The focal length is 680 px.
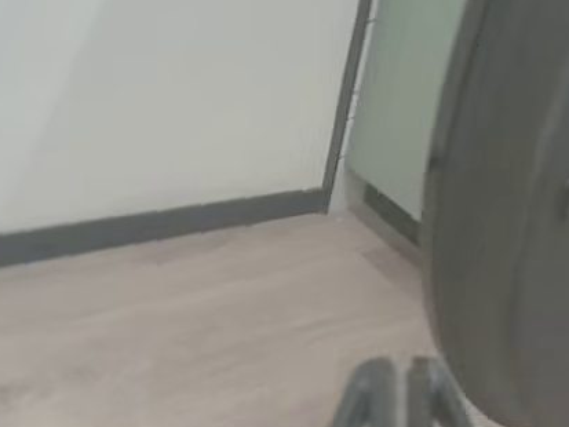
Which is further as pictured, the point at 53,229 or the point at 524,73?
the point at 53,229

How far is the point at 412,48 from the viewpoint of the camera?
1.003 metres

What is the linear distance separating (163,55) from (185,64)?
0.105ft

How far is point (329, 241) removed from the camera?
41.32 inches

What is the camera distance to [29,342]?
2.605ft

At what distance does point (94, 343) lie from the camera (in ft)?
2.624

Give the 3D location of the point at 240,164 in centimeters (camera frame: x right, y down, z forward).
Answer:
(-5.9, -6.8, 105.1)

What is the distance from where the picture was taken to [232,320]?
0.862 metres

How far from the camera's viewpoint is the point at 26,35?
0.825 m

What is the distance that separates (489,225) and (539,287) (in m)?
0.039

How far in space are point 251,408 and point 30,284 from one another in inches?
12.79

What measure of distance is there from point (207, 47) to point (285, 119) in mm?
165

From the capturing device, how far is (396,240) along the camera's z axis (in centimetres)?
107.3

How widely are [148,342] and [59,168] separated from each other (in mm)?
245

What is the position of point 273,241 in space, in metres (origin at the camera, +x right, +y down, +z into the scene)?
(-0.014, 0.042, 1.030)

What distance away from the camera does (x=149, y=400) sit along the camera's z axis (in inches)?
28.89

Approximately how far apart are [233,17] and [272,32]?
2.46 inches

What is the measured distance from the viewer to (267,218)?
108.8 cm

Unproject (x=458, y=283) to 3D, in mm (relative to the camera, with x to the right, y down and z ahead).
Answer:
(69, 27, 265)
